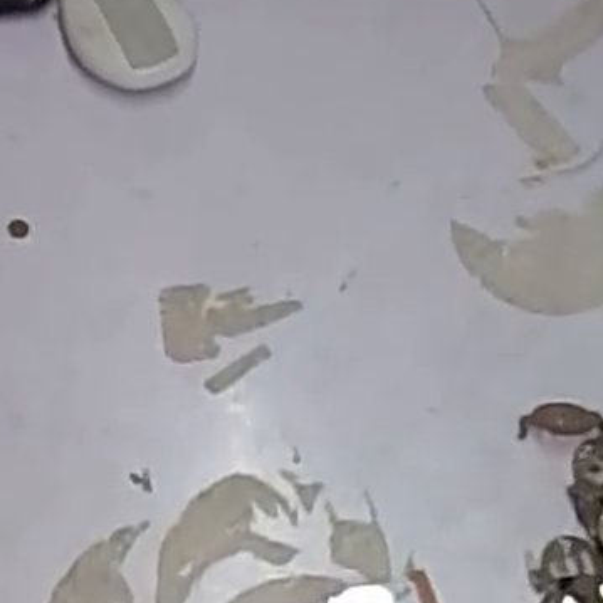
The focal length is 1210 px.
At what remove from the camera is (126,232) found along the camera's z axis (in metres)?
0.347

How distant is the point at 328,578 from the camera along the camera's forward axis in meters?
0.301

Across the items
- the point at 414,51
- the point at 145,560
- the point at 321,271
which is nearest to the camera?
the point at 145,560

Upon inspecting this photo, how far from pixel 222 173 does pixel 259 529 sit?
108 millimetres

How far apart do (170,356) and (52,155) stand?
7.4cm

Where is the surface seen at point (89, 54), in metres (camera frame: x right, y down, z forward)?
(-0.065, -0.075, 0.368)

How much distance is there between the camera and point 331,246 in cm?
34.6

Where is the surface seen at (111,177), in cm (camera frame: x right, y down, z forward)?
(-5.5, -3.7, 35.6)

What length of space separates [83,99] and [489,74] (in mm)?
127

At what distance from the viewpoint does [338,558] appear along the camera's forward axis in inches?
12.00

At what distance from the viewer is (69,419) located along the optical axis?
32.1cm

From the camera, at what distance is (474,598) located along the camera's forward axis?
0.302 meters

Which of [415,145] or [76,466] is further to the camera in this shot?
[415,145]

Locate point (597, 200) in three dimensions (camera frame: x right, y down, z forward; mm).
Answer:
(88, -30, 357)

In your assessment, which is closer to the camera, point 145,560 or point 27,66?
point 145,560

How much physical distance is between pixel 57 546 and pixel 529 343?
134 millimetres

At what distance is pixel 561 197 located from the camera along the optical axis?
358 millimetres

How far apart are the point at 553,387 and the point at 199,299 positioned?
0.099m

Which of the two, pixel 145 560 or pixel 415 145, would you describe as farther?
pixel 415 145

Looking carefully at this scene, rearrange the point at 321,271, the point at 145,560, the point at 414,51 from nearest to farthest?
the point at 145,560, the point at 321,271, the point at 414,51

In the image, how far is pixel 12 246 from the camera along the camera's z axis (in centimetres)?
34.6

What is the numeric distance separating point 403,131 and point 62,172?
0.102 meters

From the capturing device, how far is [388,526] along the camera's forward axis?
31.1 cm
